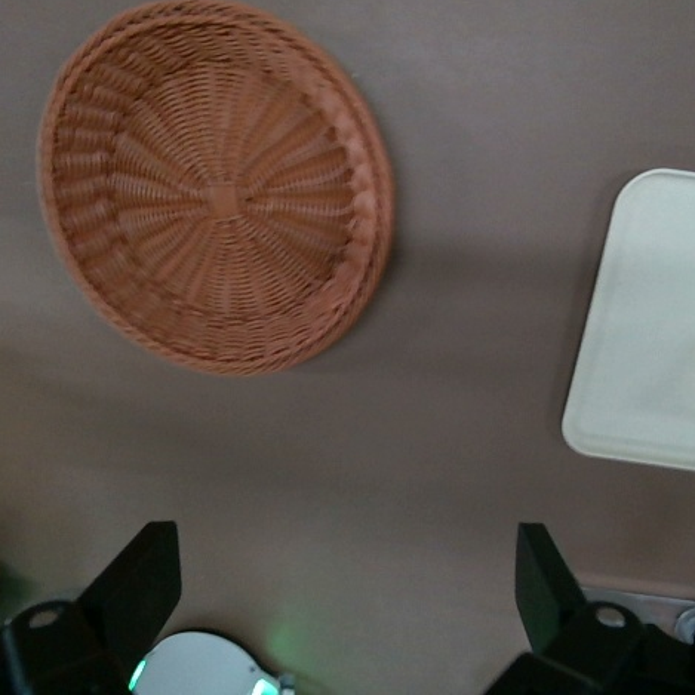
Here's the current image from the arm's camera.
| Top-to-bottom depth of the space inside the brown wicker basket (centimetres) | 4.2 |
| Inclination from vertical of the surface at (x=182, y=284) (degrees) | 87 |
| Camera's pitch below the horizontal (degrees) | 67 |
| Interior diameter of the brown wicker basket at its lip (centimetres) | 27.4 |
